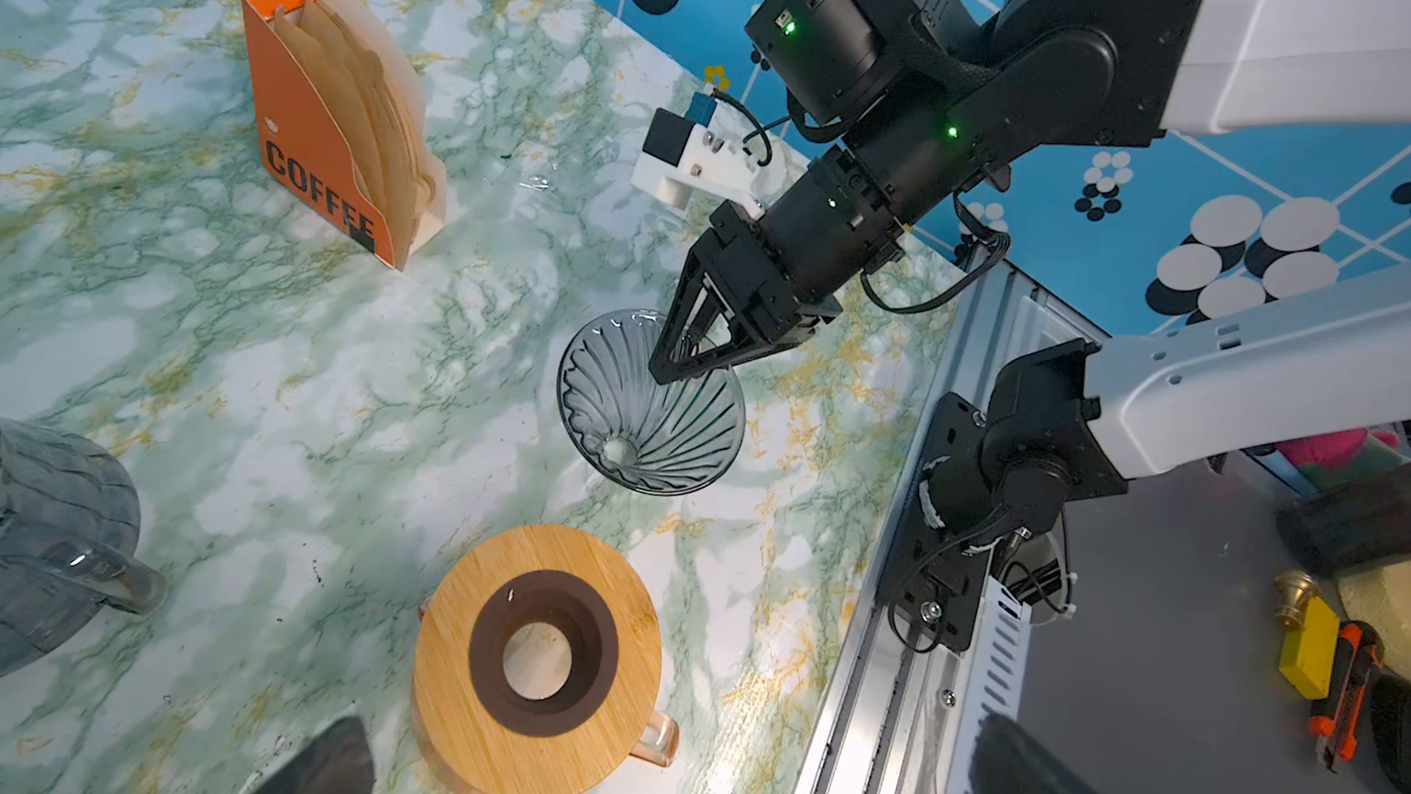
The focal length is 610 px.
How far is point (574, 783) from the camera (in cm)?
23.2
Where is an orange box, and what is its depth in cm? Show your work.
Position in the image: (303, 144)
Edge pixels: (260, 146), (423, 99)
Size in the image = sqrt((423 - 260)^2 + (146 - 99)^2) = 170 px
Actual size ≈ 11.1 cm
Depth = focal length * actual size / size in the image = 610 * 11.1 / 170 = 39.8 cm
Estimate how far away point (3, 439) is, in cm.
23.0
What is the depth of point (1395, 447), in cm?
60.9
